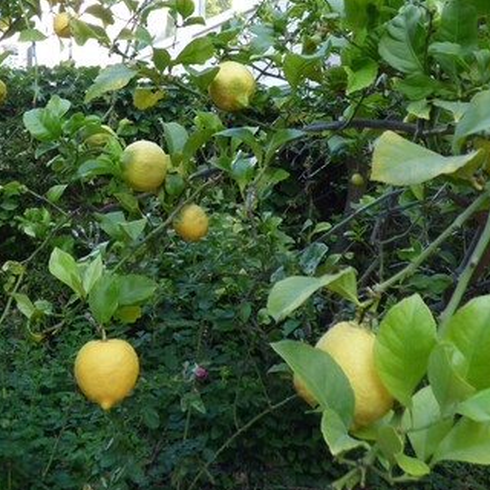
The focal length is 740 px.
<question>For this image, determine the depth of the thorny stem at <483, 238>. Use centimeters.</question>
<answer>around 54.6 cm</answer>
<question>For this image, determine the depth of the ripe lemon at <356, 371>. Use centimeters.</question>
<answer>around 56.1 cm</answer>
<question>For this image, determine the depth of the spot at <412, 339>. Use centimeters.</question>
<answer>around 49.8 cm</answer>
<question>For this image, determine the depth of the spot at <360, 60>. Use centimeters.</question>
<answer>around 85.1 cm</answer>
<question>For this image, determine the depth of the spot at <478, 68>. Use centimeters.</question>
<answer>around 77.2 cm</answer>
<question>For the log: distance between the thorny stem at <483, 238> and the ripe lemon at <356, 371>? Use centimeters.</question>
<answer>around 13.7 cm</answer>
